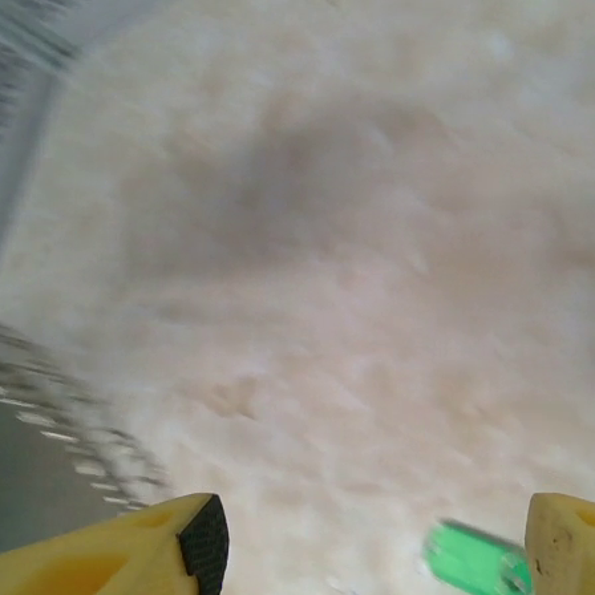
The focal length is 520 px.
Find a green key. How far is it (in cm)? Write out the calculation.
Position in the image: (480, 565)
Edge pixels: (473, 594), (513, 543)
Span in the image = √((513 − 473)² + (594 − 543)²) = 65 px
Actual span ≈ 2.6 cm
Distance from the camera = focal length × actual span ÷ span in the image = 520 × 2.6 ÷ 65 = 20.8 cm
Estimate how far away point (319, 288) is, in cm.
31.5
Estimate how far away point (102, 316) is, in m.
0.460
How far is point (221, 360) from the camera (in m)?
0.348
